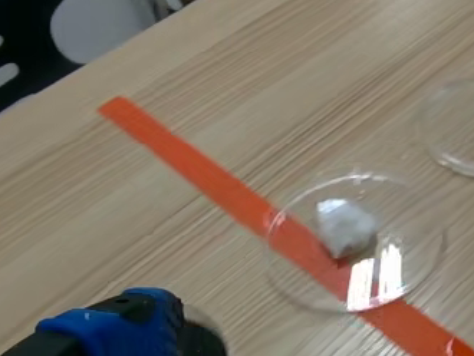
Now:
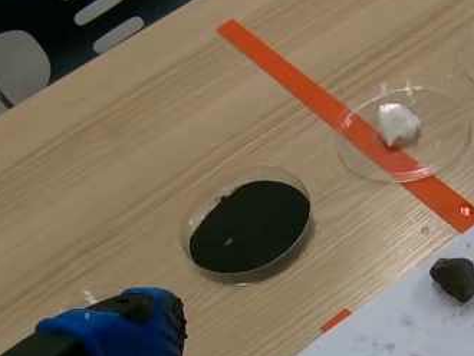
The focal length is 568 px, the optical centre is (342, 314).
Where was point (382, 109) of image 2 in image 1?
[323, 208]
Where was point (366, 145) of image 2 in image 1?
[304, 258]
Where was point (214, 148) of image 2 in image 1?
[92, 271]
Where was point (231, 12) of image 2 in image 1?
[119, 86]
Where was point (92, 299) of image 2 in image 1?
out of view
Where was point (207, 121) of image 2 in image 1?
[83, 231]
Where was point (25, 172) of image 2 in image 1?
out of view
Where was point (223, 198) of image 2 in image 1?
hidden
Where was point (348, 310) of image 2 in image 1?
out of view
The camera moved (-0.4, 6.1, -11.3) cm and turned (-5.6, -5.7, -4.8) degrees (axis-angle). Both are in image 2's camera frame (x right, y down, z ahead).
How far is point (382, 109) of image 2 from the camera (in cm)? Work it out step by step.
Same point in image 1: (323, 208)
Lens distortion: small
Corrected for the turn = (323, 208) rotated by (5.6, 5.7, 4.8) degrees = (391, 150)
Shift in y = 150 - 109 = 41 px
Pixels from centre = 150 - 314 = -164 px
Depth = (focal length * move down - pixels from centre * move ahead) / shift = (568 * 6.1 - (-164) * (-11.3)) / 41 = (3464.8 - 1853.2) / 41 = 1611.6 / 41 = 39.3 cm
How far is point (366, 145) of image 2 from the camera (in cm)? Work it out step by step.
Same point in image 1: (304, 258)
Lens distortion: small
Corrected for the turn = (304, 258) rotated by (5.6, 5.7, 4.8) degrees = (368, 201)
Shift in y = 201 - 145 = 56 px
Pixels from centre = 201 - 314 = -113 px
Depth = (focal length * move down - pixels from centre * move ahead) / shift = (568 * 6.1 - (-113) * (-11.3)) / 56 = (3464.8 - 1276.9) / 56 = 2187.9 / 56 = 39.1 cm
